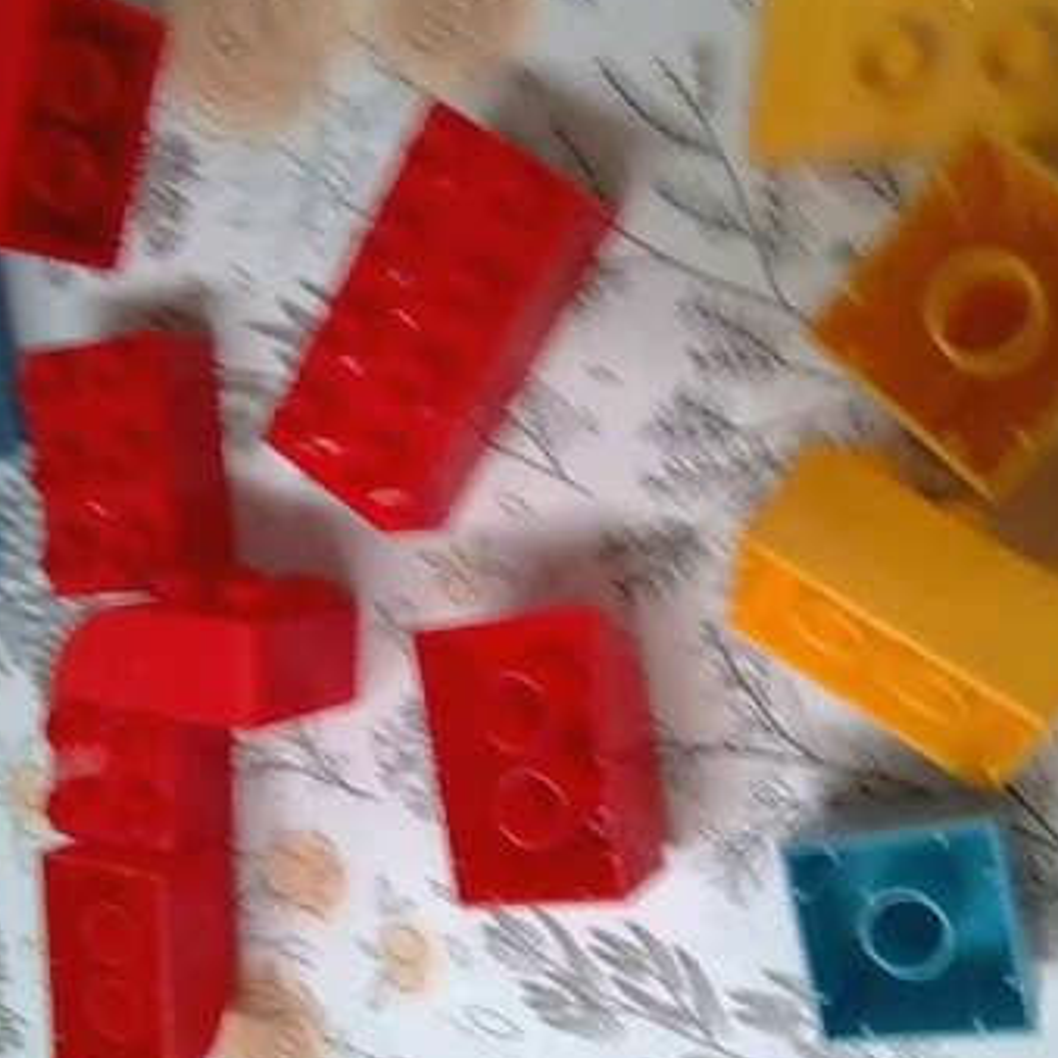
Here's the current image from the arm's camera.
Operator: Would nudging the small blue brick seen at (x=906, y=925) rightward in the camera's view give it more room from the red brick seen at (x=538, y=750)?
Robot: yes
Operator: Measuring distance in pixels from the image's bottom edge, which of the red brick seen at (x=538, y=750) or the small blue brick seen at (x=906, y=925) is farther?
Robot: the red brick
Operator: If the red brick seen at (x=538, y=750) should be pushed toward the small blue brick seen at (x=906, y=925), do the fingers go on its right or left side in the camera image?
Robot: left
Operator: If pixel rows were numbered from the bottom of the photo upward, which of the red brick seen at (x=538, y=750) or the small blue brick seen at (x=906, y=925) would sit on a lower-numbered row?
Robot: the small blue brick
